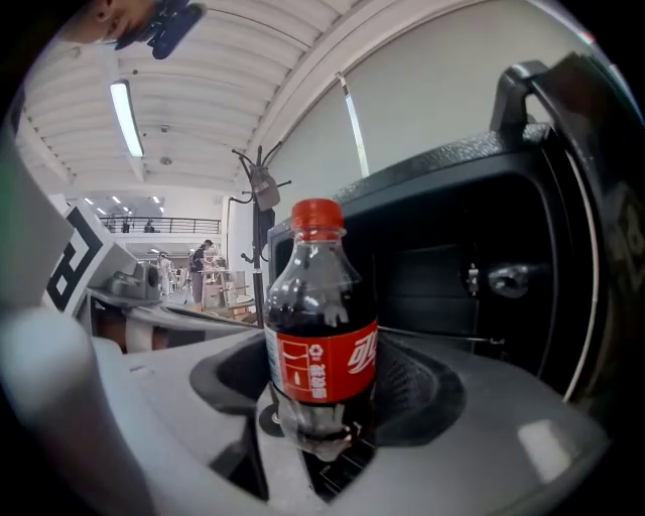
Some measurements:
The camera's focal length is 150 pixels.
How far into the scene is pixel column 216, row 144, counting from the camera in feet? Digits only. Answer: 5.7
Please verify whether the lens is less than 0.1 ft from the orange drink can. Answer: No orange drink can in this image.
